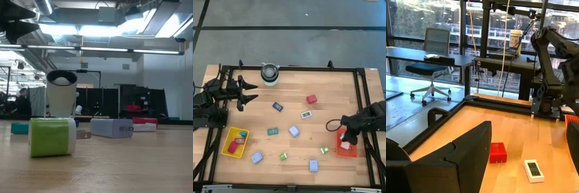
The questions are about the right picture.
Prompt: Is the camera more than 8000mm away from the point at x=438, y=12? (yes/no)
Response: no

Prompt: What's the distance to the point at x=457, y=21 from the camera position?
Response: around 365.7cm

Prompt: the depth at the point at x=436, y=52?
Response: around 334.1cm

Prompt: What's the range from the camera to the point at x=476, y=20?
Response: around 351.9cm

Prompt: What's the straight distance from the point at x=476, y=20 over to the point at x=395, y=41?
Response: around 182.6cm

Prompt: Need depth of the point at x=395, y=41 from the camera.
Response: around 407.0cm

